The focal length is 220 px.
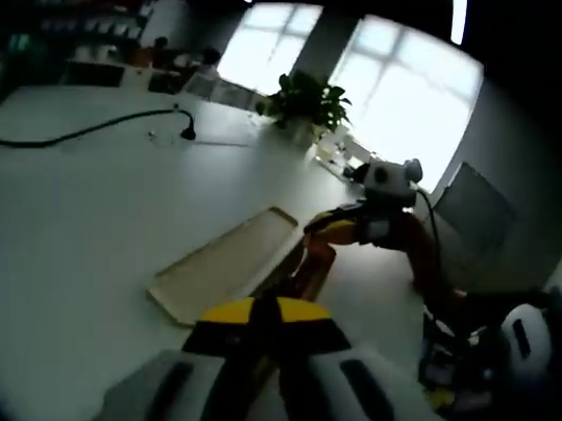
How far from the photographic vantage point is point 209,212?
268 millimetres

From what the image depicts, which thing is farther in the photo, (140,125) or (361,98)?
(361,98)

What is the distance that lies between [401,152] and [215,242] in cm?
255.0

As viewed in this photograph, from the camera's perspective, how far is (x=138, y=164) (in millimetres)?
272

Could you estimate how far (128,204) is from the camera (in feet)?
0.663

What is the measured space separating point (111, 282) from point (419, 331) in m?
0.382

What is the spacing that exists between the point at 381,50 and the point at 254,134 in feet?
8.233

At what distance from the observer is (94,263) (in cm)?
12.6

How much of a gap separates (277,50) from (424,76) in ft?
7.355

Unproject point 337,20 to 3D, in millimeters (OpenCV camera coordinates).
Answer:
(860, -2659, 2116)

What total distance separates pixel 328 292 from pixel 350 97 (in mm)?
2734

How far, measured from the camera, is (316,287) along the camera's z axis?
0.749ft

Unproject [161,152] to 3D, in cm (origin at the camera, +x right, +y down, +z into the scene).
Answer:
(-21.3, -10.2, 33.6)

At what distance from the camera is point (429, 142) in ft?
6.457

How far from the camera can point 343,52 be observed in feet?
7.319

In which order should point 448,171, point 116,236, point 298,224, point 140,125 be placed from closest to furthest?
point 116,236 → point 298,224 → point 140,125 → point 448,171

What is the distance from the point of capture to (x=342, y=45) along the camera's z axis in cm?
220.9

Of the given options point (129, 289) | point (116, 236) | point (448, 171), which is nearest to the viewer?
point (129, 289)

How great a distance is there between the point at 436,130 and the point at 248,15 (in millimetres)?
3865

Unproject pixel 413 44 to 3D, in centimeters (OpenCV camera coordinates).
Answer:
(169.2, -200.3, 170.6)

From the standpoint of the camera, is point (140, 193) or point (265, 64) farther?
point (265, 64)

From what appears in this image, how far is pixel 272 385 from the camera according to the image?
122 millimetres

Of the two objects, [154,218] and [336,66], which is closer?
[154,218]
